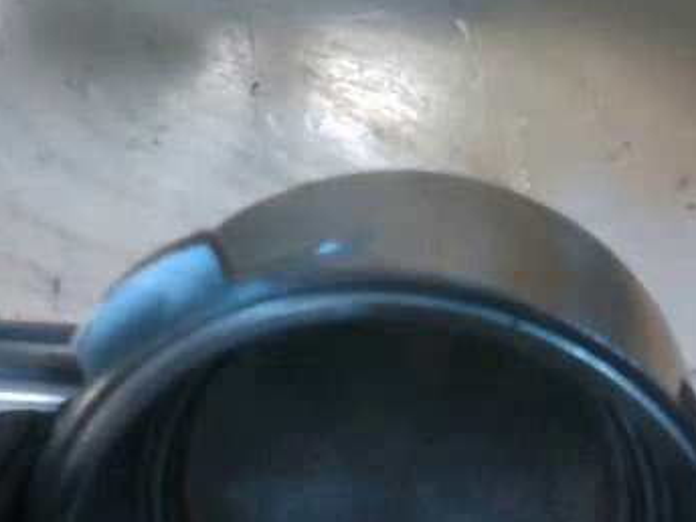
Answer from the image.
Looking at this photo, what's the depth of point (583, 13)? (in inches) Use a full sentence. Seen from the camera, point (583, 13) lies at a depth of 9.0 in.
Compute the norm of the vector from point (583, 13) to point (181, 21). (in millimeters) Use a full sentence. The Euclidean distance from point (583, 13) to point (181, 21) measures 81 mm.
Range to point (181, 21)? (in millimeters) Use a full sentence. The distance between the lens and point (181, 21) is 250 mm.
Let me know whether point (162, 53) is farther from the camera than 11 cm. Yep
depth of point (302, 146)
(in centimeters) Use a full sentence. The estimated depth of point (302, 146) from the camera is 25.2 cm.
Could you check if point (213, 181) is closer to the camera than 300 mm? Yep
